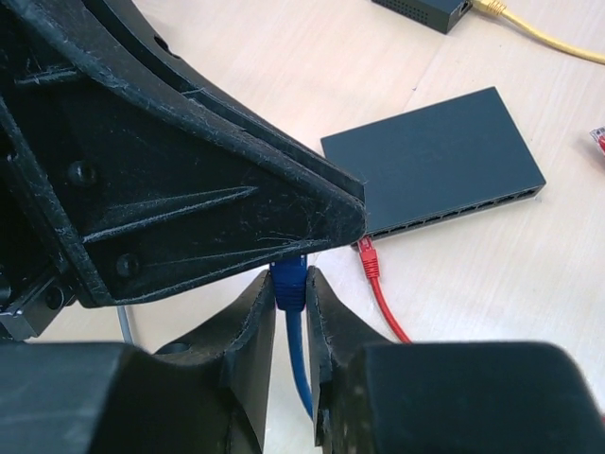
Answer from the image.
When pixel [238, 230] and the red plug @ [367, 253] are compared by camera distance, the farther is the red plug @ [367, 253].
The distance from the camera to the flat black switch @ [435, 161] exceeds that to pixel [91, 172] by two hundred eleven millimetres.
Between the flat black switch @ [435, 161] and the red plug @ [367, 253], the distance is ninety-six millimetres.
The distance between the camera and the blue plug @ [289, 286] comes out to one hundred thirty-one millimetres.
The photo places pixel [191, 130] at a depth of ninety-two millimetres.
